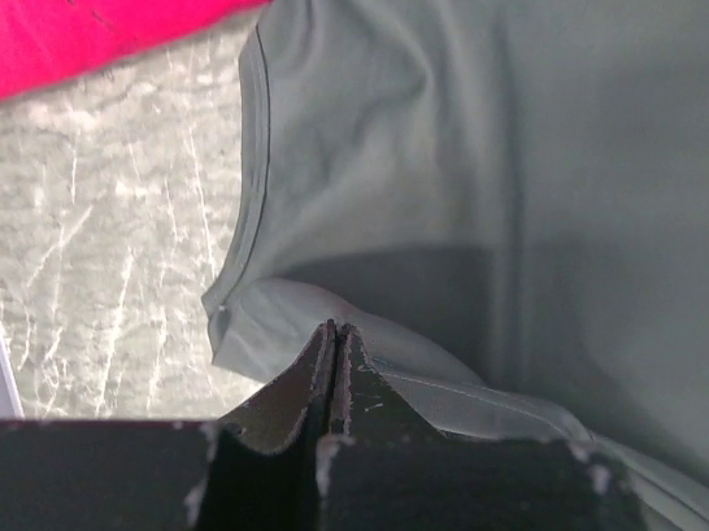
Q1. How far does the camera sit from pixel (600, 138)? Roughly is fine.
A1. ~23 cm

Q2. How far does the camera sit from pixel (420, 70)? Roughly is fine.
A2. ~25 cm

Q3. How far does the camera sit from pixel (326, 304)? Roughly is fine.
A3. ~28 cm

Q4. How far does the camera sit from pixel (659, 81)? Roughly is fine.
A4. ~22 cm

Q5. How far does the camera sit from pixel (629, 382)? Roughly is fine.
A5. ~26 cm

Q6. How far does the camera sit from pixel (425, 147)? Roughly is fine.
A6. ~26 cm

